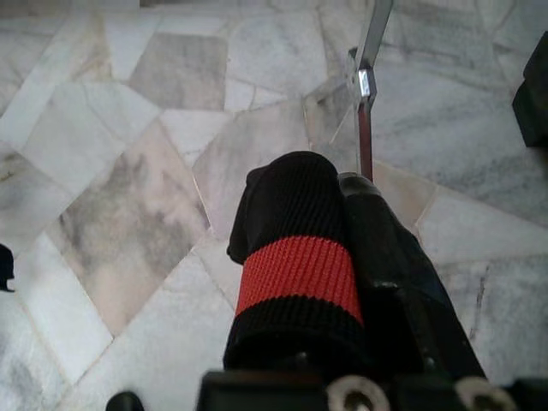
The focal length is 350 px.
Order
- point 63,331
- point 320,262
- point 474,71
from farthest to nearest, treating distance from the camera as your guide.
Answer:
point 474,71
point 63,331
point 320,262

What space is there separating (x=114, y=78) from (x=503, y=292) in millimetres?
1059

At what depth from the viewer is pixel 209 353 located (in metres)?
0.661

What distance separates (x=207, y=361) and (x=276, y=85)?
658 mm

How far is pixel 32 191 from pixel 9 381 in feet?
1.381

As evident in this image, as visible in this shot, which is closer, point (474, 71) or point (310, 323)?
point (310, 323)

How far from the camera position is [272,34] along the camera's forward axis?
3.094 feet

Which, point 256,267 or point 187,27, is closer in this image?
point 256,267

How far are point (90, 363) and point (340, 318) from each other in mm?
773

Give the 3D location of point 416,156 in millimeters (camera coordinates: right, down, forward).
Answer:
(325, -102, 789)

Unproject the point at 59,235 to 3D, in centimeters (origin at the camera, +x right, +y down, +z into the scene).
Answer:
(-49.6, 7.9, 79.0)

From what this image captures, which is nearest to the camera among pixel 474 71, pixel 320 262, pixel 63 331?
pixel 320 262

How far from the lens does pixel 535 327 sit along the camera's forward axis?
633mm

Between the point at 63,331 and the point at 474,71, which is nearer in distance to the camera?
the point at 63,331

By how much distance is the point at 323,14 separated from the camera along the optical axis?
951 millimetres

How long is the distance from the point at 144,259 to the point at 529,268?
78.5cm

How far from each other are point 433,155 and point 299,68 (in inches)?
15.65

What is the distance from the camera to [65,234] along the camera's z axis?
2.590 feet

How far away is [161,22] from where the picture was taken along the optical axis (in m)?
1.002

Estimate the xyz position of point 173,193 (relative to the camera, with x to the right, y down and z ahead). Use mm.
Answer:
(-235, -18, 799)

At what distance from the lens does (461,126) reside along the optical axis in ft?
2.667

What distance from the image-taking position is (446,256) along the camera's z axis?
0.694 meters

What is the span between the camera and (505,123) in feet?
2.653
